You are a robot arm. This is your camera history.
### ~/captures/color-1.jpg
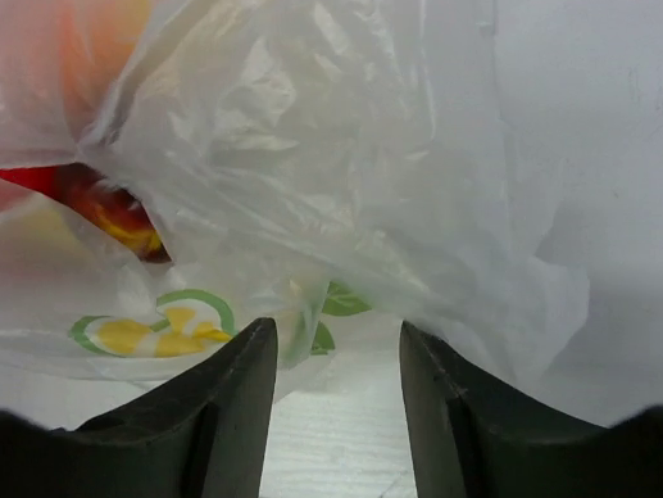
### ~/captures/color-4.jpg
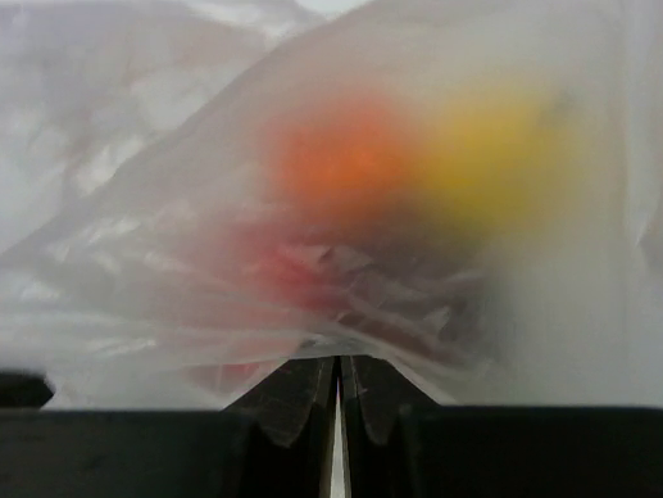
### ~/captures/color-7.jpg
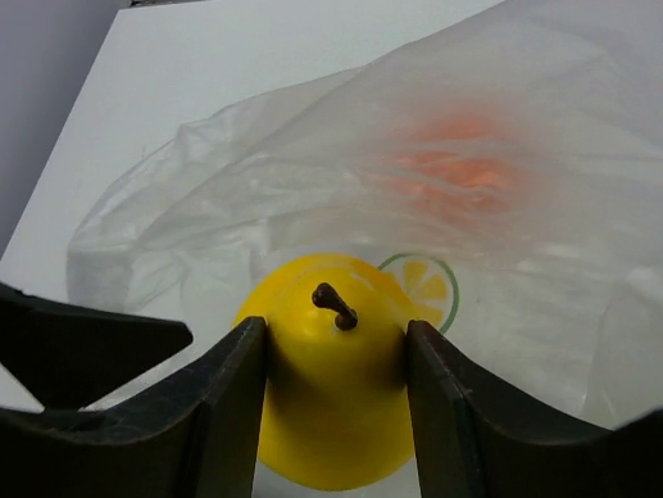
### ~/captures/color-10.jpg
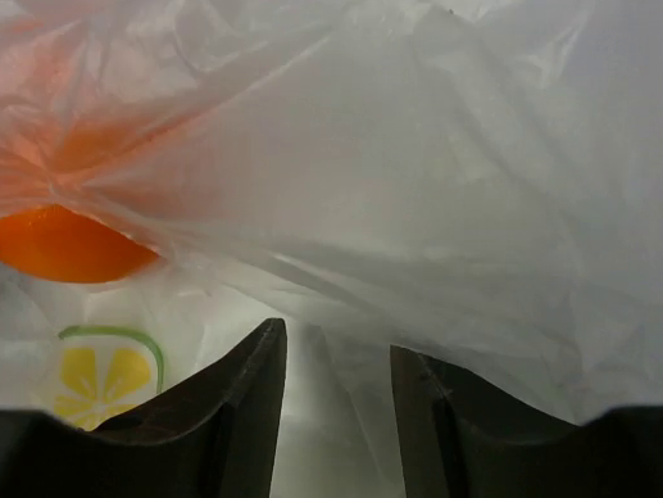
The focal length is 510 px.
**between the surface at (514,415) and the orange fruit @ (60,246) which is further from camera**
The orange fruit @ (60,246).

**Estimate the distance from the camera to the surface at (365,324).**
14.7 cm.

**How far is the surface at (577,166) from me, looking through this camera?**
13.7 cm.

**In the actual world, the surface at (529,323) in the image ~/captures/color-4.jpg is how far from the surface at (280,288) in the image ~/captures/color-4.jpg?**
12.6 cm.

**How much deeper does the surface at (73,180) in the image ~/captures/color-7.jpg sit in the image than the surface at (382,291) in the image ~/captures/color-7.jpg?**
45.7 cm.

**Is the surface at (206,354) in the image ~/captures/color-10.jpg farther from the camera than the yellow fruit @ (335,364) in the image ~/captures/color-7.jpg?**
Yep.

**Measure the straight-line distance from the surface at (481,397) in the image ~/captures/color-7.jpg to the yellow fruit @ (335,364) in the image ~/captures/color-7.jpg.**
4.8 cm.

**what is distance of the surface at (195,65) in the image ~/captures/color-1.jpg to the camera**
23.2 cm.

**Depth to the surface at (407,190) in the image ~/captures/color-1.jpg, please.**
21.4 cm.

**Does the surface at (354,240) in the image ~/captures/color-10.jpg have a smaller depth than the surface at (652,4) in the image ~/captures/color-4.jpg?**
Yep.

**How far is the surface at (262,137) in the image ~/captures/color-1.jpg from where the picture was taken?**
22.8 cm.

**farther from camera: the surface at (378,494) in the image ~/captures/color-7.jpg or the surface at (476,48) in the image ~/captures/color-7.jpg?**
The surface at (476,48) in the image ~/captures/color-7.jpg.

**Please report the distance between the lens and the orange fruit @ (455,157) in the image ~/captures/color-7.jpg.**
33.5 cm.

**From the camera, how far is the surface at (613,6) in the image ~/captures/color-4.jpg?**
26.1 cm.

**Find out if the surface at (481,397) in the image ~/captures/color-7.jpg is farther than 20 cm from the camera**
Nope.

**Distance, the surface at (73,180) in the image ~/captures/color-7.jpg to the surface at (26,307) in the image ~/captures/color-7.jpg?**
42.6 cm.

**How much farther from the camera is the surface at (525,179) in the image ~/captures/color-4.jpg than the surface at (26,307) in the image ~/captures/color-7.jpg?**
3.4 cm.

